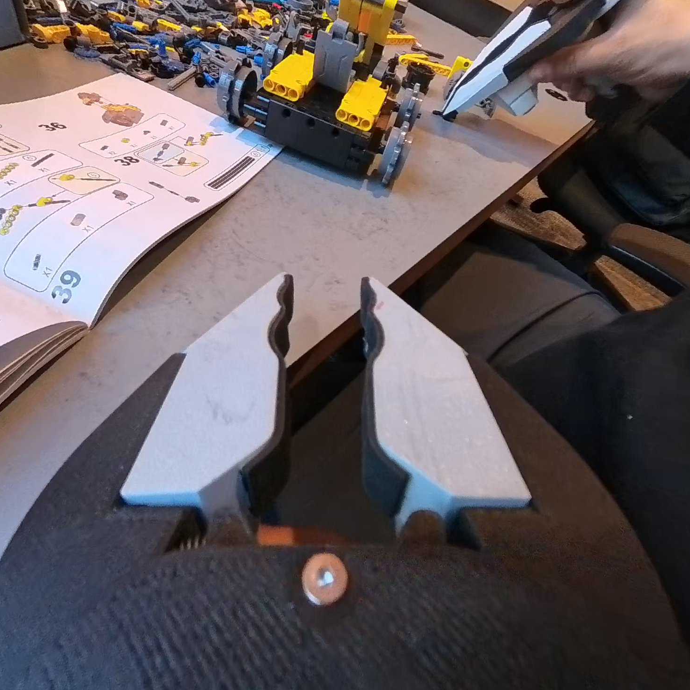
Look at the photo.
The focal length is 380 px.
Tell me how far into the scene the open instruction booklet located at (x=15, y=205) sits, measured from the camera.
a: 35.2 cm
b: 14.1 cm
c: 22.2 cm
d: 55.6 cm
b
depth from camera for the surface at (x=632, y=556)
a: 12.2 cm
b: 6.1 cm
b
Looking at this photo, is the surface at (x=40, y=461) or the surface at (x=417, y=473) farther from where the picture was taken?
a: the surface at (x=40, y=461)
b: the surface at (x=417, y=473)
a
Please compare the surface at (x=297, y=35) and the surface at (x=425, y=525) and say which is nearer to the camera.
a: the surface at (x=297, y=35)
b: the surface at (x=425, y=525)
b
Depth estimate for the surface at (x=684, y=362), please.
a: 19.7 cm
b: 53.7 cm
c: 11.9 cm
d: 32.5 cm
a
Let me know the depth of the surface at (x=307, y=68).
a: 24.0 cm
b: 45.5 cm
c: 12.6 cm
a
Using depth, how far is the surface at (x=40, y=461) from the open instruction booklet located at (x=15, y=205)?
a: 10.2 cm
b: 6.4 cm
a
